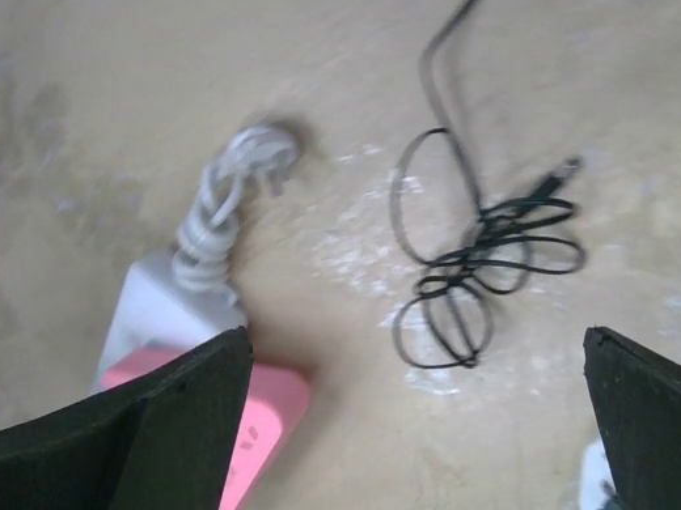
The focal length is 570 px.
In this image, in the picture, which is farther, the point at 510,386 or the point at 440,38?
the point at 510,386

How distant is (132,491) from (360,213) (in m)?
0.229

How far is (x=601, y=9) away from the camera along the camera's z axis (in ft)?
0.704

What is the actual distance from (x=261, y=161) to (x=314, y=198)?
0.036 meters

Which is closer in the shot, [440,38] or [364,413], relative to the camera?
[440,38]

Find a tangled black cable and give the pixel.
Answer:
(476, 256)

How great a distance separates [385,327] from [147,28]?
22.4cm

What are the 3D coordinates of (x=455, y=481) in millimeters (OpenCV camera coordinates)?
(69, 137, 337)

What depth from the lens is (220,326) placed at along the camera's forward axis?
369 mm

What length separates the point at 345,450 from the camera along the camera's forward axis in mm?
378

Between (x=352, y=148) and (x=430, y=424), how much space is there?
0.166 meters

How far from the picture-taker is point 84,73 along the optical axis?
15.38 inches

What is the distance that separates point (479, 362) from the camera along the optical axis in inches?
11.81

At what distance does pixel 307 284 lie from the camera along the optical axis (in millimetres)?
347

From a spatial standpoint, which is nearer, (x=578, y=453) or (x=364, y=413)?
(x=578, y=453)

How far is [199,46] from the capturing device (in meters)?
0.333

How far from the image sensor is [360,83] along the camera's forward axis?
285 millimetres

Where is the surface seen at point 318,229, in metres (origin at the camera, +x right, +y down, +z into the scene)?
(-0.011, -0.015, 0.329)
